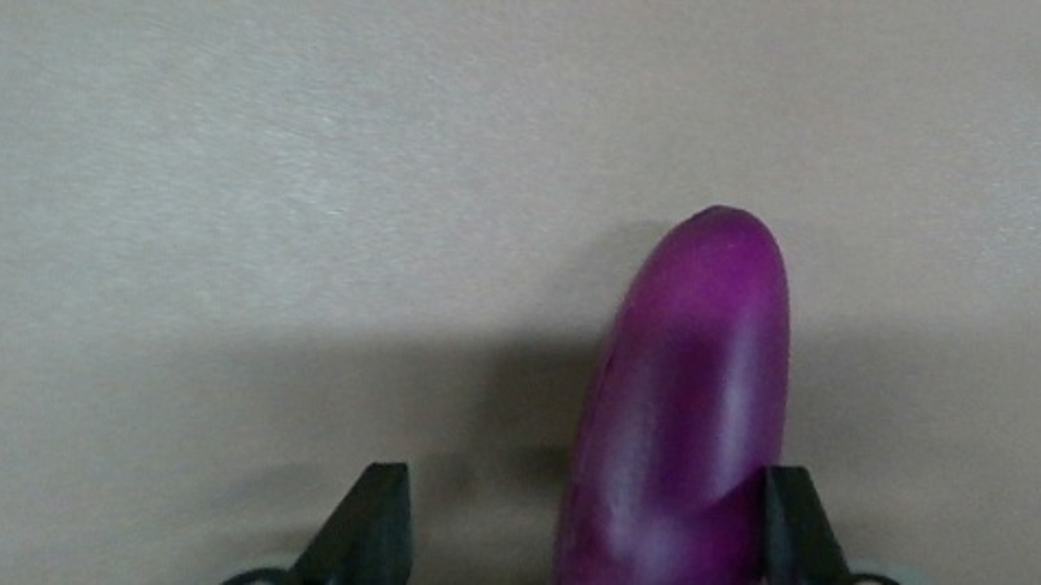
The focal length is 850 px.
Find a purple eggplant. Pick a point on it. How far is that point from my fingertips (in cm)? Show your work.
Where the fingertips would meet: at (584, 504), depth: about 16.4 cm
Purple eggplant: at (657, 555), depth: about 13.8 cm
Ahead = object depth - fingertip depth = 13.8 - 16.4 = -2.6 cm
Right of the fingertips: about 1.4 cm
Down from the fingertips: about -0.1 cm
Straight-line distance = sqrt(ahead^2 + right^2 + down^2) = sqrt((-2.6)^2 + 1.4^2 + (-0.1)^2) = 3.0 cm
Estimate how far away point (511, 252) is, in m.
0.18
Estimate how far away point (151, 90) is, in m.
0.17
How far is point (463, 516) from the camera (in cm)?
17.3
